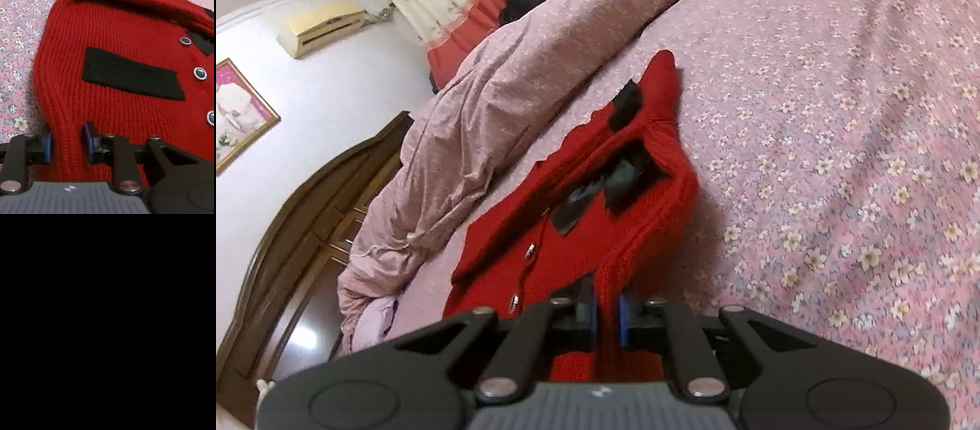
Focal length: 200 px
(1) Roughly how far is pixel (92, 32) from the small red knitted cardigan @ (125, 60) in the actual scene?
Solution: Approximately 0.055 m.
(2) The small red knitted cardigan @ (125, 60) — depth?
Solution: Approximately 0.229 m.
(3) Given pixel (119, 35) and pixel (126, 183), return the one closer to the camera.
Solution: Pixel (126, 183).
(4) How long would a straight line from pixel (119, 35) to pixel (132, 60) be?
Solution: Approximately 0.048 m.
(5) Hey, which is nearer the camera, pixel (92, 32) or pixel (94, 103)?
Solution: Pixel (94, 103).
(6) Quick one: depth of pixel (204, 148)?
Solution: Approximately 0.212 m.
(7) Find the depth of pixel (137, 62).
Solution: Approximately 0.237 m.
